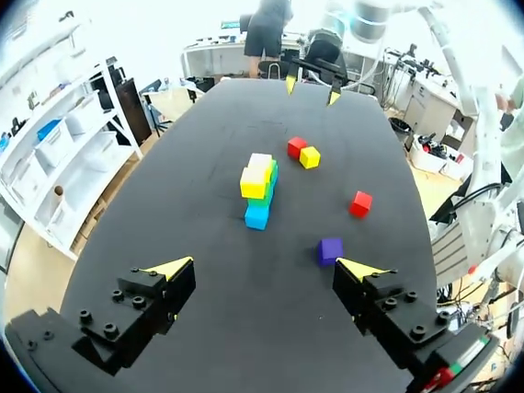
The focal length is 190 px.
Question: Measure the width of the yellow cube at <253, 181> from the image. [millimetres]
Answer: Around 32 millimetres, I'd say.

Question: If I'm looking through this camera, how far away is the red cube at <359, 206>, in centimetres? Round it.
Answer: Close to 30 centimetres.

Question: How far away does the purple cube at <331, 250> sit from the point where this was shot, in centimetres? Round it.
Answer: Close to 25 centimetres.

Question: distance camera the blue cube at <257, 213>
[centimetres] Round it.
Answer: I'd say 29 centimetres.

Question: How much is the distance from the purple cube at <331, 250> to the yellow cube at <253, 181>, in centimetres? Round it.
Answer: They're about 14 centimetres apart.

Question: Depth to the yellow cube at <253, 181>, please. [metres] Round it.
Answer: Looks like 0.25 metres.

